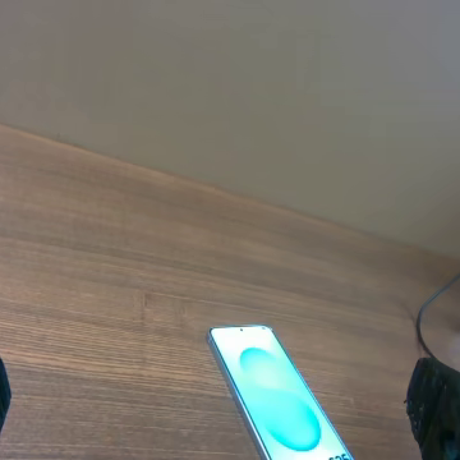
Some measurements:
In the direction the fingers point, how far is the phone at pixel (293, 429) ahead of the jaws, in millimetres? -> 141 millimetres.
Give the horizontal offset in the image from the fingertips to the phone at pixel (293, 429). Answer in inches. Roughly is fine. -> 2 inches right.
